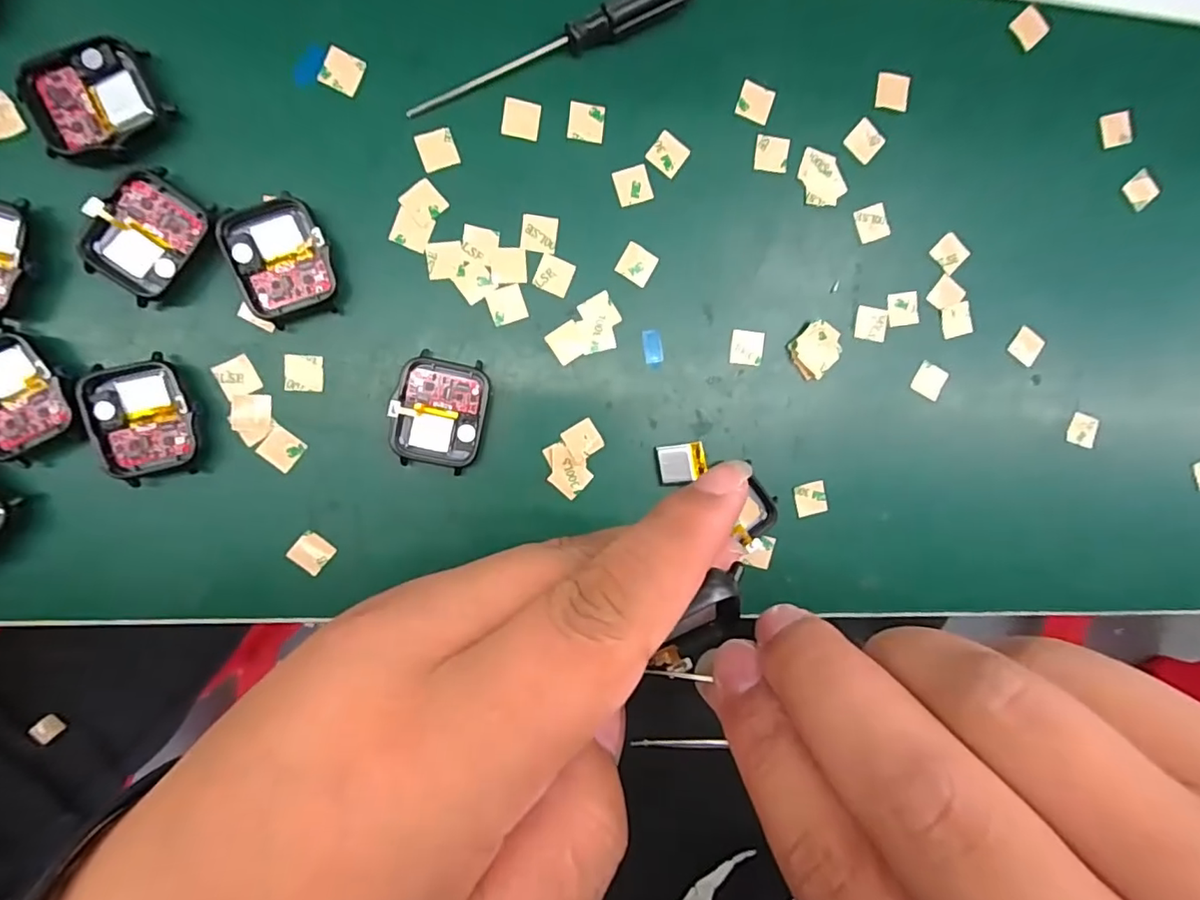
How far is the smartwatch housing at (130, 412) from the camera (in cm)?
22.4
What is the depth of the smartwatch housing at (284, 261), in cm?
22.5
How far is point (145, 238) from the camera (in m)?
0.213
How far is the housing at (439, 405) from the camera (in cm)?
23.8
